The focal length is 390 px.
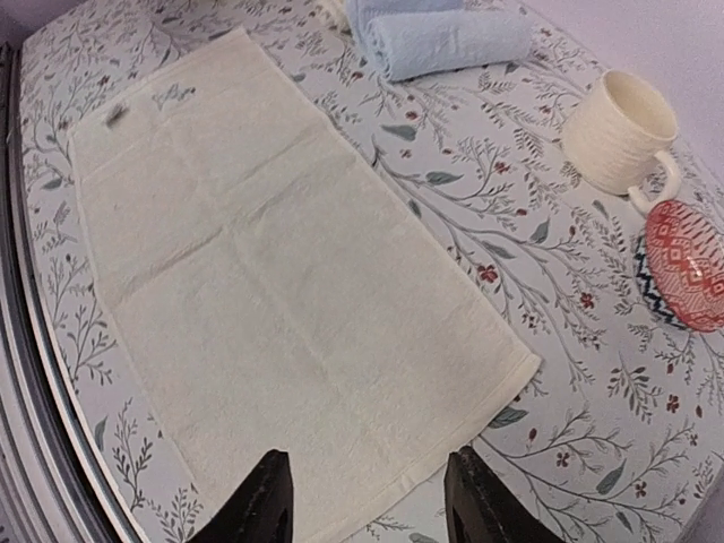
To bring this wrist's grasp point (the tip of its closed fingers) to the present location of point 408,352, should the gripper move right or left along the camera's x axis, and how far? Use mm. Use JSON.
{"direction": "right", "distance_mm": 29}

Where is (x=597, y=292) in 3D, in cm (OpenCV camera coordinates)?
(19.5, 2.0, 28.0)

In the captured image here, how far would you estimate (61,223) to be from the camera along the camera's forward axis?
0.946 feet

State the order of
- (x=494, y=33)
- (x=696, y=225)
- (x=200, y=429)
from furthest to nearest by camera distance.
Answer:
(x=494, y=33), (x=696, y=225), (x=200, y=429)

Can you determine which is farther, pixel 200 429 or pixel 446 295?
pixel 446 295

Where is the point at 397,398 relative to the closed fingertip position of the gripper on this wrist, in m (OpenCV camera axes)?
(0.021, 0.034, 0.152)

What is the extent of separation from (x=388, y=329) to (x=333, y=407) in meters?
0.065

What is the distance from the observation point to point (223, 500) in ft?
0.701

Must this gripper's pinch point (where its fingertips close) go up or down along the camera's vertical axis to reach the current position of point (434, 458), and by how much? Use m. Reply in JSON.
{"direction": "down", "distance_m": 0.073}

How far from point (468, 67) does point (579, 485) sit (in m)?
0.416

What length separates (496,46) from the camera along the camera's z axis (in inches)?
13.90

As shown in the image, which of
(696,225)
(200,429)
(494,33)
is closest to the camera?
(200,429)

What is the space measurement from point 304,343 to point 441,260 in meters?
0.117

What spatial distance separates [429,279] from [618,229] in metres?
0.197

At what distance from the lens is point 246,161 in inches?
12.43

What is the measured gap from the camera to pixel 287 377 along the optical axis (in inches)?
9.80

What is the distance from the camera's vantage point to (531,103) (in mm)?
362

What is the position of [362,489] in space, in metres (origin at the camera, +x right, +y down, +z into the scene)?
(-0.001, 0.142, 0.222)

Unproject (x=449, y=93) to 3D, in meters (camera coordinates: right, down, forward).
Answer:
(0.087, -0.178, 0.358)

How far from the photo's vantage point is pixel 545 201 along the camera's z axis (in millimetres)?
312

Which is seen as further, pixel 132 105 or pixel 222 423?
pixel 132 105

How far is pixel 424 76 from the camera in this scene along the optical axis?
0.368m

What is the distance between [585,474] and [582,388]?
0.067 meters

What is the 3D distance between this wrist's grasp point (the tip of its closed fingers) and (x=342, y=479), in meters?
0.156

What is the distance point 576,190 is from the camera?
1.046 ft

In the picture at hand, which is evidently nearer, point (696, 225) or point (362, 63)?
point (696, 225)

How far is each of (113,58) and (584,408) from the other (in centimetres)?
64.4
